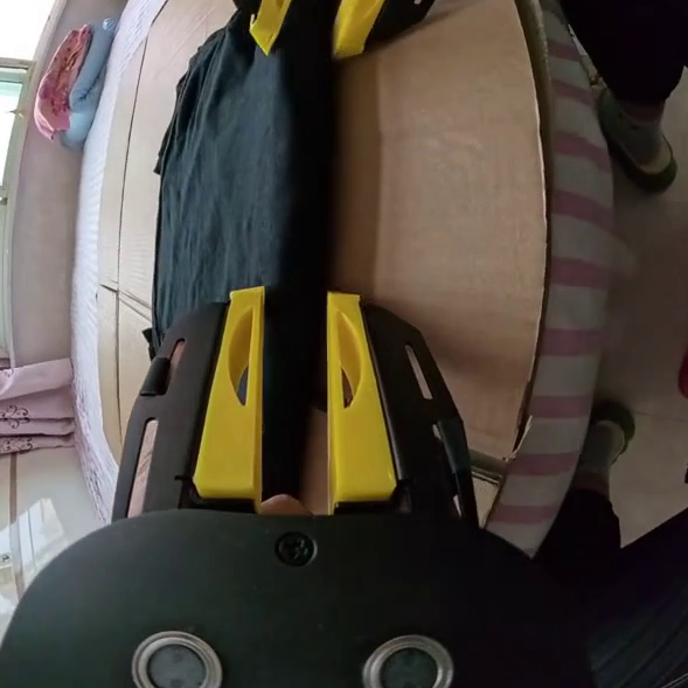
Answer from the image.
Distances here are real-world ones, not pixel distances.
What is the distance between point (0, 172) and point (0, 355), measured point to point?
About 1.87 m.
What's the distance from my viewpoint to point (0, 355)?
That's 2.07 m.
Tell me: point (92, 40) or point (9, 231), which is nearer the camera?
That's point (92, 40).
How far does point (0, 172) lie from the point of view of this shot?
Maybe 1.66 m.
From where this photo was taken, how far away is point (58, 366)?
Depth: 2.41 m.
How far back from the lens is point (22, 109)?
1.51 m.
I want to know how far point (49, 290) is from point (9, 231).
roughly 0.72 m
